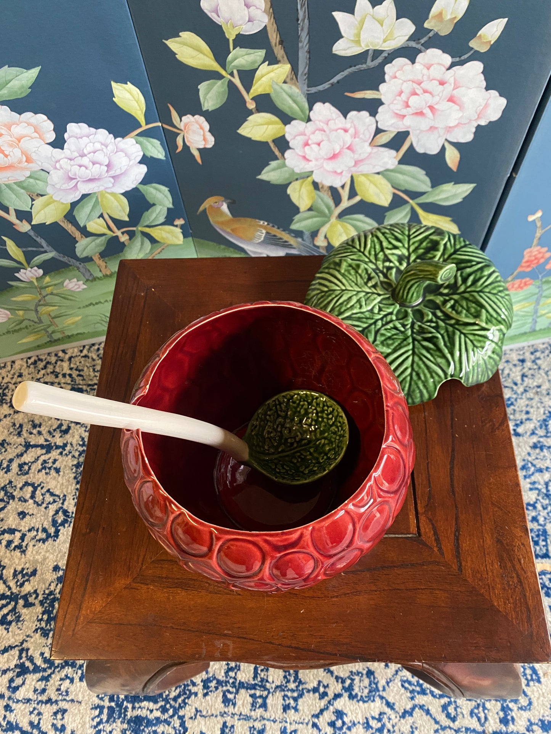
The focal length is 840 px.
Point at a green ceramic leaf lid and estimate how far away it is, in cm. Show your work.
Position in the image: (420, 303)
Opposite edges: (331, 251), (502, 351)
Size in pixels = √((502 − 331)² + (351 − 251)²) = 198 px
Actual size ≈ 19.5 cm
Depth = focal length × actual size / size in pixels = 840 × 19.5 / 198 = 82.7 cm
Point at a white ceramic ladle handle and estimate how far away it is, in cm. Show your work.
Position in the image: (122, 416)
Opposite edges: (14, 394), (248, 447)
Size in pixels = √((248 − 14)² + (447 − 394)²) = 240 px
Actual size ≈ 18.4 cm
Depth = focal length × actual size / size in pixels = 840 × 18.4 / 240 = 64.4 cm
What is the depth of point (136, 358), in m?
0.92
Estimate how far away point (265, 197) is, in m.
1.25
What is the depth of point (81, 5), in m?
0.93
